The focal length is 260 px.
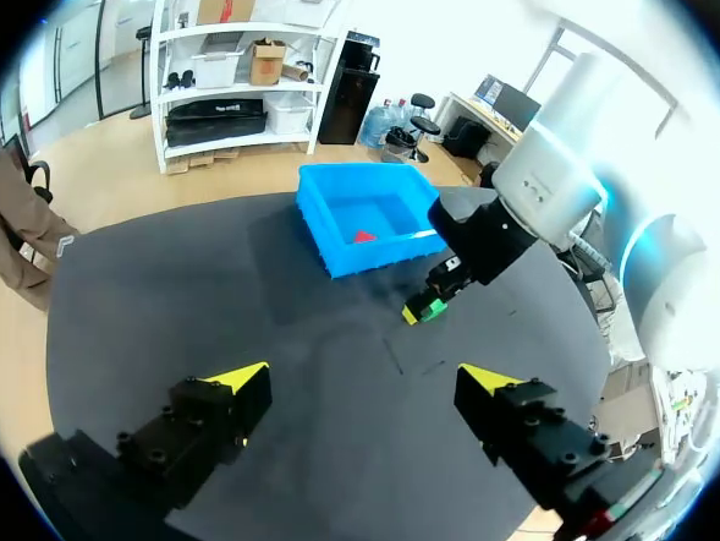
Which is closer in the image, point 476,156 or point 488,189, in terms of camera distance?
point 488,189

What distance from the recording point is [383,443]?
236mm

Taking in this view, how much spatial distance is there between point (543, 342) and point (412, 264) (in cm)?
31.9

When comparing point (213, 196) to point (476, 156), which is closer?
point (213, 196)

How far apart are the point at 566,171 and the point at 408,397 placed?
28.4cm

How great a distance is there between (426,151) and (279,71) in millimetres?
1782

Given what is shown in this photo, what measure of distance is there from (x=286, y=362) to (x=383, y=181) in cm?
34.7

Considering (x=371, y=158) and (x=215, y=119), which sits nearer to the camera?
(x=215, y=119)

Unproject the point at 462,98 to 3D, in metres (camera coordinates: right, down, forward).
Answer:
(1.032, -1.745, 2.031)

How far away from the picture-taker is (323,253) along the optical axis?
0.347 m

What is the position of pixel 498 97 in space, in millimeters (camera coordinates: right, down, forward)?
(1384, -1752, 1882)

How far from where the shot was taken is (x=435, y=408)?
27.7 centimetres

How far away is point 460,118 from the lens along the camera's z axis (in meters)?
2.383

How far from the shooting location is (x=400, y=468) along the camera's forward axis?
0.729 ft

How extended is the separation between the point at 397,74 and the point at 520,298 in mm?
2200

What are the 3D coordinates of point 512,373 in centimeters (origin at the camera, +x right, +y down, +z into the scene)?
(24.6, 16.6, 33.8)

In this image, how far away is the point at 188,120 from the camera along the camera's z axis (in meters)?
1.155

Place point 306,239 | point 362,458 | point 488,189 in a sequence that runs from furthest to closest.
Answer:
point 488,189 > point 306,239 > point 362,458

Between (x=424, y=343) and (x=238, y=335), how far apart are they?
9.20 inches

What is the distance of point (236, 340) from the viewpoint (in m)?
0.257

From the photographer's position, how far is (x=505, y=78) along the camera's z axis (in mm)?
2037

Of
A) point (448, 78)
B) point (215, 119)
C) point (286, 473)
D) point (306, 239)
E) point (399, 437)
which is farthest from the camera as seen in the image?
point (448, 78)

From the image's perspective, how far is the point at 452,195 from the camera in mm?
590
